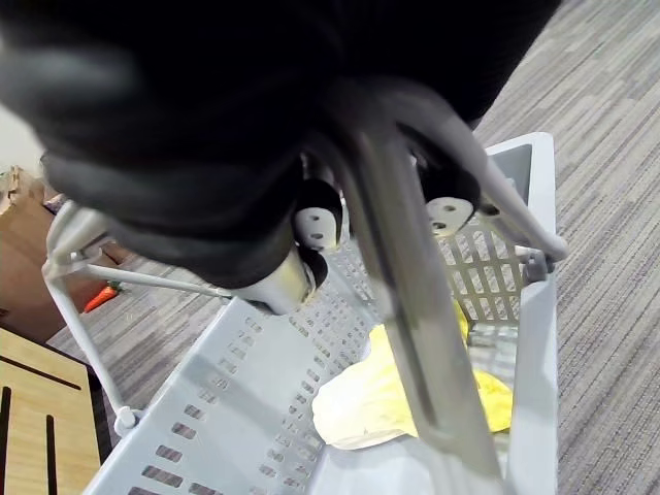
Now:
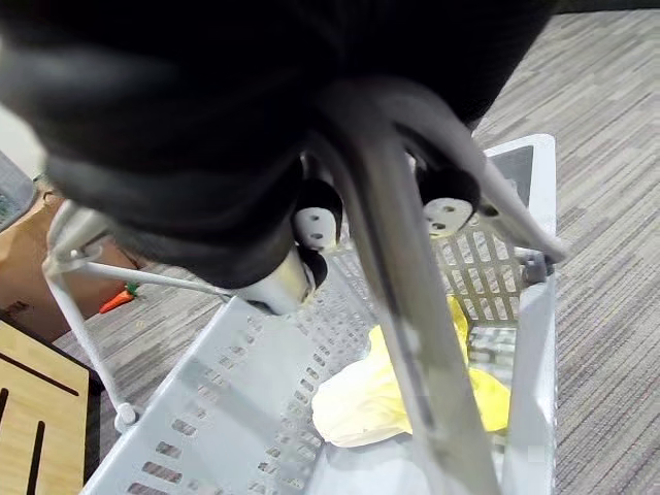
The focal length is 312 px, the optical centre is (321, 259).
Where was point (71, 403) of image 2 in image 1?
[75, 397]
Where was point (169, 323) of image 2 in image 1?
[161, 312]
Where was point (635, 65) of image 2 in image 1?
[589, 16]
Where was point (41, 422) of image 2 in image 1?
[49, 416]
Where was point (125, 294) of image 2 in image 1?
[109, 290]
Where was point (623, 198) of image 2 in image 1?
[585, 143]
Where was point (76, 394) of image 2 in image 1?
[78, 388]
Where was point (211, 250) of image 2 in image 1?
on the gripper
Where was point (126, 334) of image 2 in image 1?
[117, 328]
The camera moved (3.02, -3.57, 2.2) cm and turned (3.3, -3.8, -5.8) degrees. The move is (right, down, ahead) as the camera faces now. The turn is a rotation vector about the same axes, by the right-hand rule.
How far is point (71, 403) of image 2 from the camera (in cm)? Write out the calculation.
Same point in image 1: (75, 397)
Lens distortion: small
Corrected for the turn = (75, 397) rotated by (-3.3, 3.8, 5.8) degrees = (89, 387)
Shift in x = 89 − 71 = 18 px
Pixels from centre = 89 − 321 = -232 px
Depth = (focal length × move right − pixels from centre × move ahead) / shift = (312 × 3.02 − (-232) × 2.2) / 18 = (942.24 − (-510.4)) / 18 = 1452.64 / 18 = 80.7 cm
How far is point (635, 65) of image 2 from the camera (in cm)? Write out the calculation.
Same point in image 1: (589, 16)
Lens distortion: too large to triangulate
Depth by eye ≈ 108.5 cm
